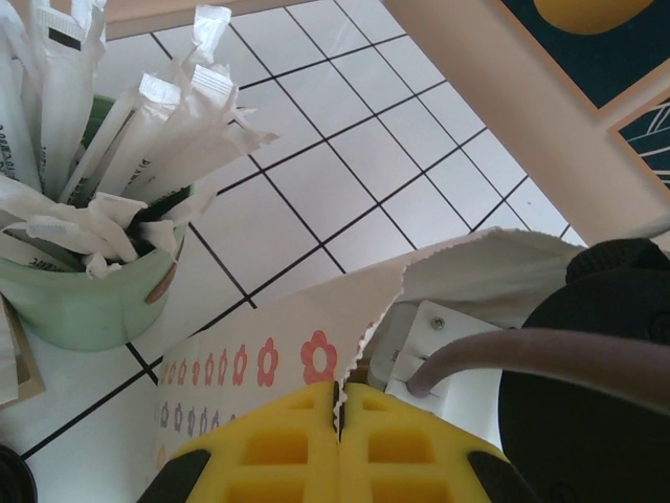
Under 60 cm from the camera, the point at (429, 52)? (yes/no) no
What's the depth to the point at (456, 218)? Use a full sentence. The point at (456, 218) lies at roughly 53.7 cm from the camera.
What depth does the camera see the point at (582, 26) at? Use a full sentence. From where the picture was taken, the point at (582, 26) is about 56.8 cm away.
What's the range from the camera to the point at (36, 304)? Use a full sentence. The distance between the lens and the point at (36, 304) is 21.5 cm.
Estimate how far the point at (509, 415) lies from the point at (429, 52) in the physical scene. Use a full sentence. The point at (429, 52) and the point at (509, 415) sit about 74.3 cm from each other.
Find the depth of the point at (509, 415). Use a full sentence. Judging by eye, the point at (509, 415) is 9.8 cm from the camera.
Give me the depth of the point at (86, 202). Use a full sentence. The estimated depth of the point at (86, 202) from the camera is 22.6 cm.
